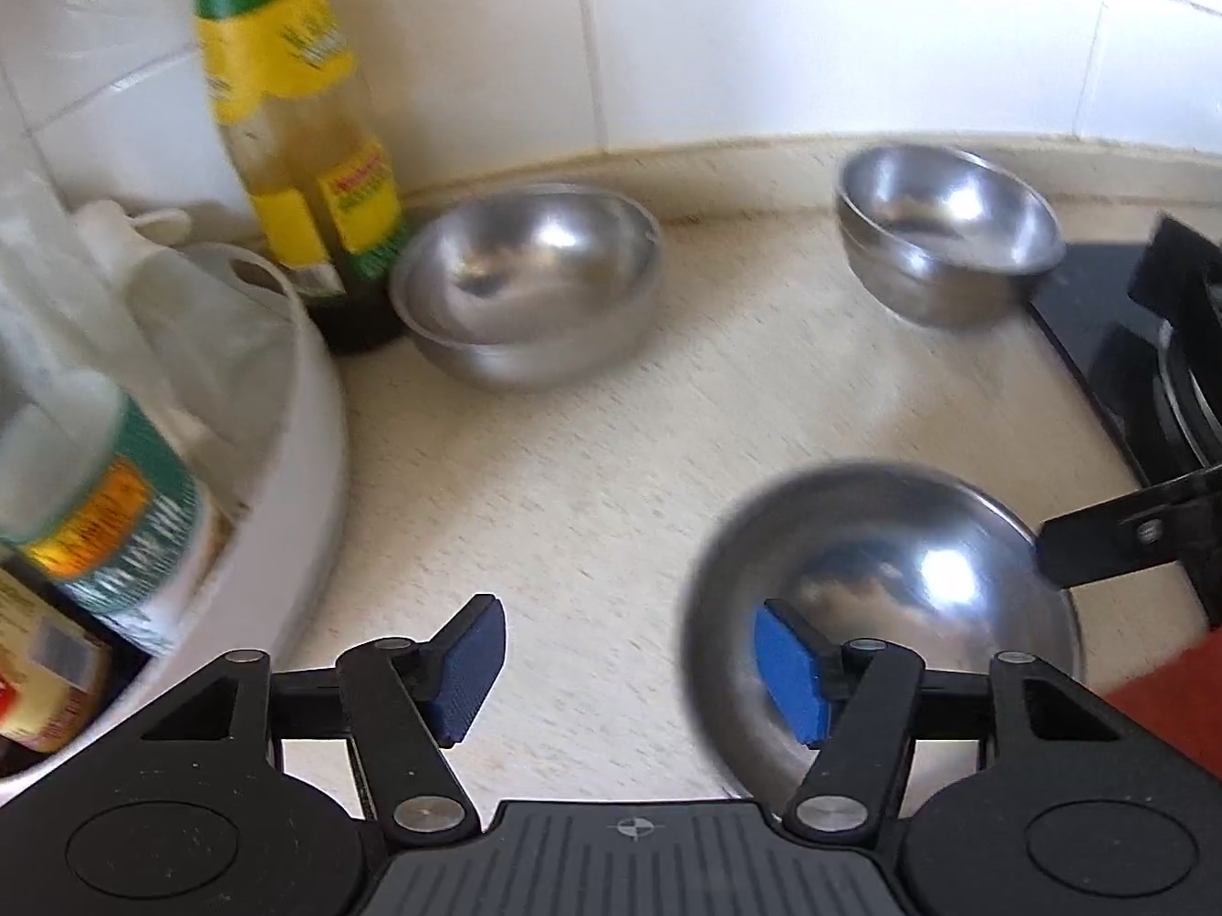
Q1. Determine the physical width of the steel bowl at [527, 288].
a. 0.311 m
b. 0.113 m
c. 0.188 m
A1. b

